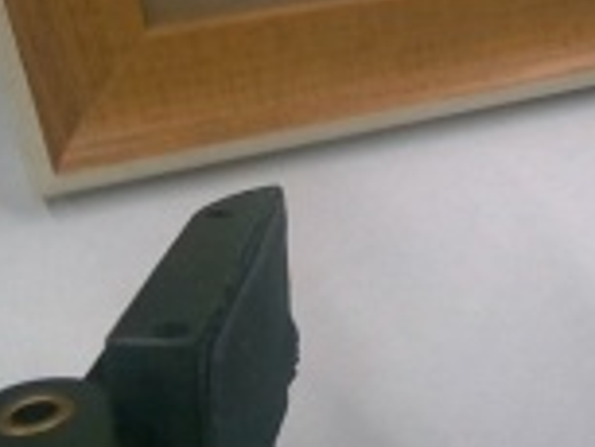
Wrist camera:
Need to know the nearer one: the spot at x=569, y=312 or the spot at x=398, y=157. the spot at x=569, y=312
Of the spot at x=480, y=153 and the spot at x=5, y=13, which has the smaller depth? the spot at x=5, y=13
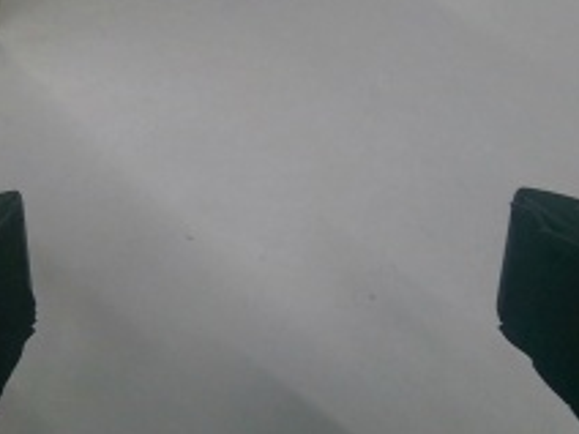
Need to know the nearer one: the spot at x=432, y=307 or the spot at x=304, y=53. the spot at x=432, y=307
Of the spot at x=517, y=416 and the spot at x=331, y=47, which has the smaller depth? the spot at x=517, y=416
